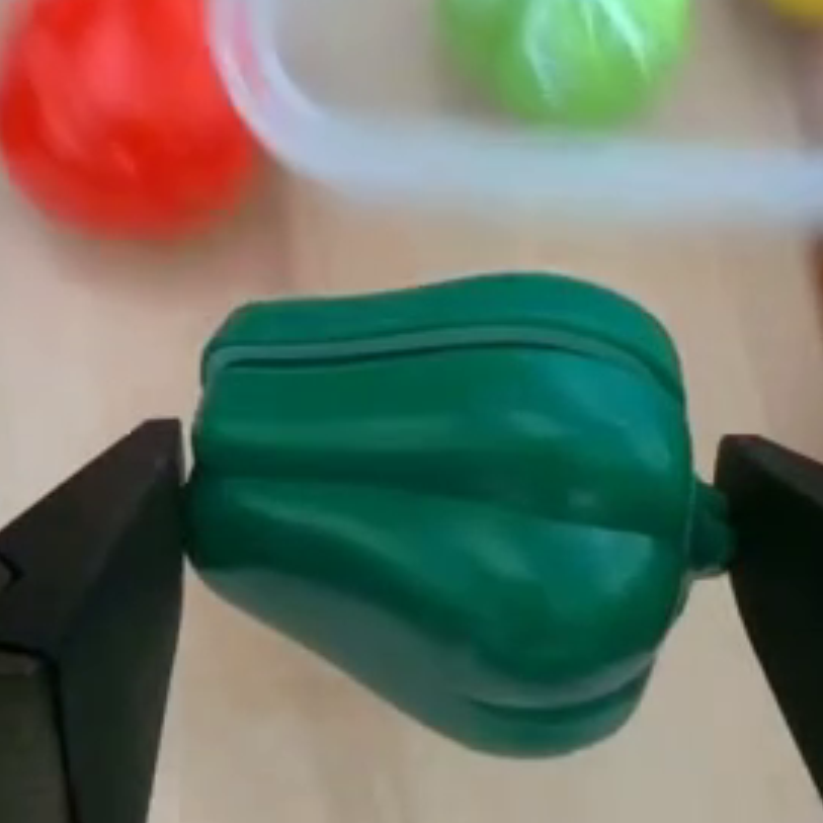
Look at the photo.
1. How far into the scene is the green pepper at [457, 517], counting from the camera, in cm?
Close to 9.3 centimeters.
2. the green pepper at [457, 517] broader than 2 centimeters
Yes.
